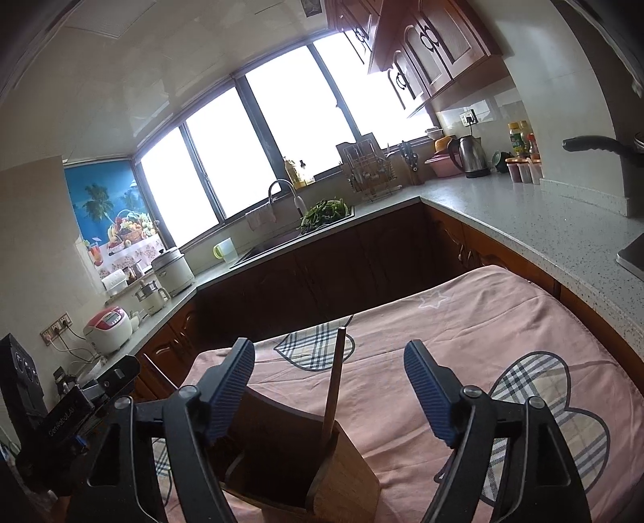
Looking through the camera, the spot at pixel <277, 199> is about 1.7 meters away.
For the spot at pixel <390, 71> versus the spot at pixel <282, 68>, the deeper object is the spot at pixel <282, 68>.
In this image, the depth of the spot at pixel <125, 235> is roughly 1.6 meters.
In this photo, of the spot at pixel <442, 176> and the spot at pixel <195, 147>, the one closer to the camera is the spot at pixel <442, 176>.
The straight-line distance between the spot at pixel <277, 199> and the spot at pixel <282, 68> is 1.2 meters.
The spot at pixel <227, 222> appears at a camera distance of 2.0 meters.
